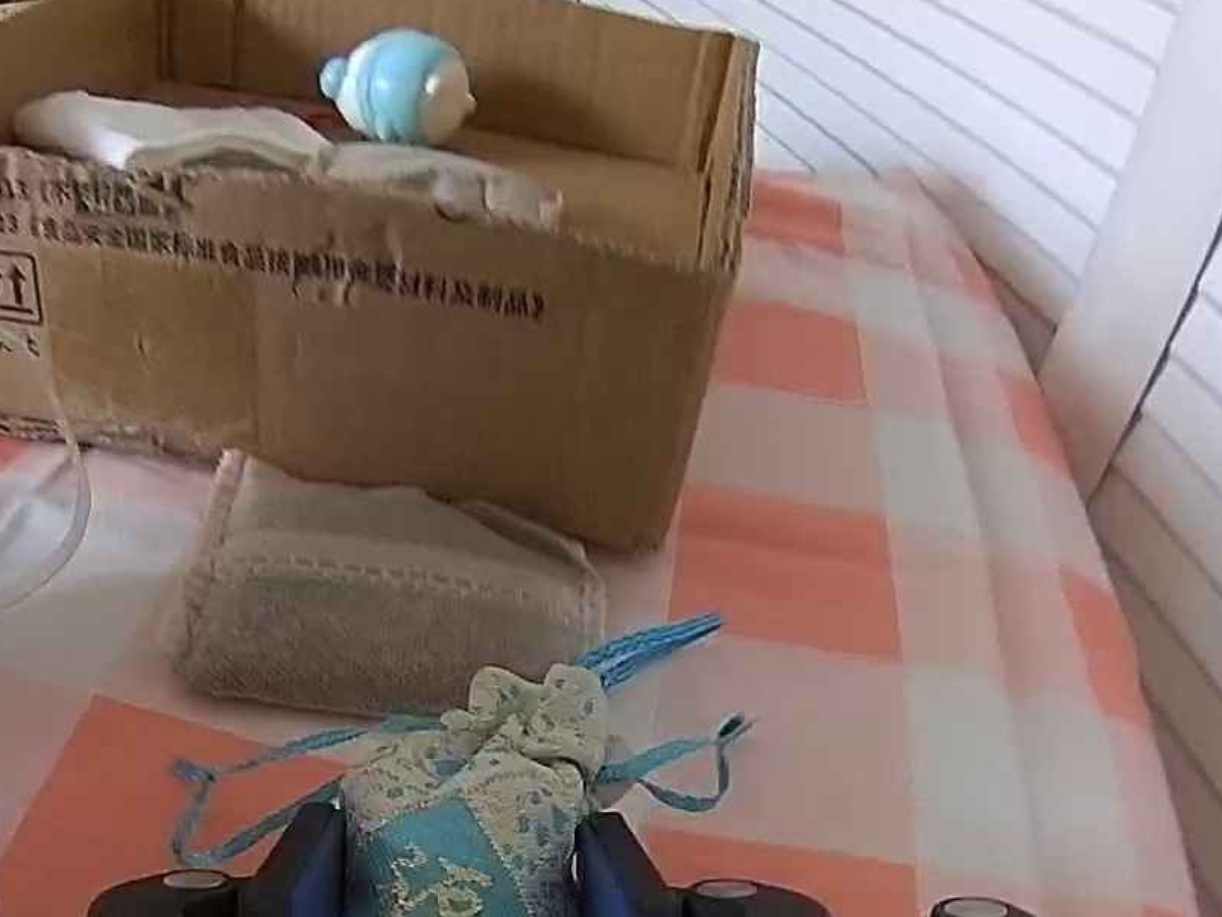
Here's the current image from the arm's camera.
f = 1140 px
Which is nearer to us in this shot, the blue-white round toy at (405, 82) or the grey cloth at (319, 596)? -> The grey cloth is in front.
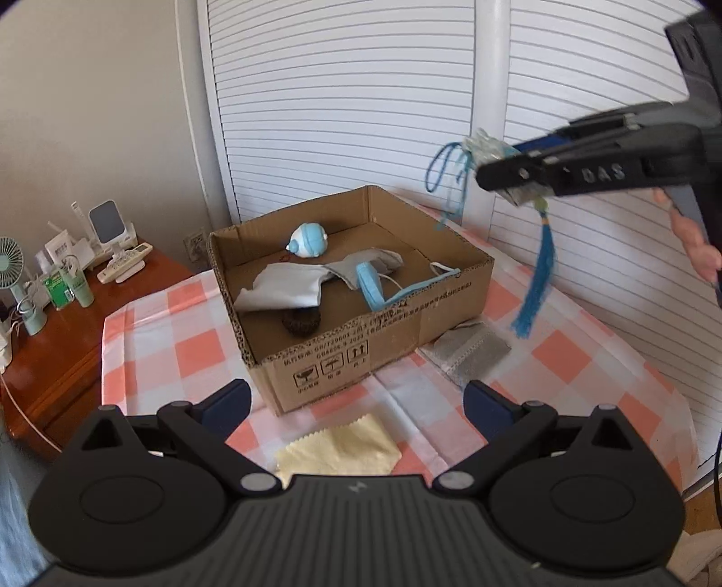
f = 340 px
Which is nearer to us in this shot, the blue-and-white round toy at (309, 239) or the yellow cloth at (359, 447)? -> The yellow cloth is in front.
